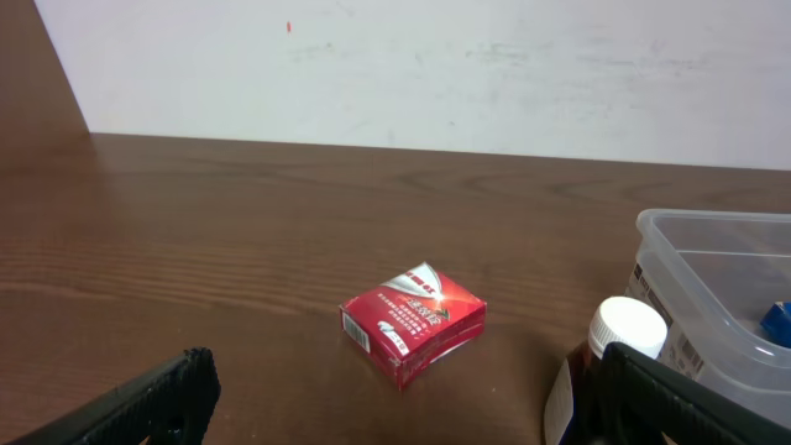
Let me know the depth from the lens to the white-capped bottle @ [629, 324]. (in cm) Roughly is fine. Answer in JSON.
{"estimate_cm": 18}

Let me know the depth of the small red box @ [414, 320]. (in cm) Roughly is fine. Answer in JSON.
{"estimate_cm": 28}

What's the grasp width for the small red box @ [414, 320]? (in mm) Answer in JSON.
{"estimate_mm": 84}

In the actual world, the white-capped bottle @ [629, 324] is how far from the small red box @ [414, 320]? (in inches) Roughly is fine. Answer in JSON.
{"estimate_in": 5}

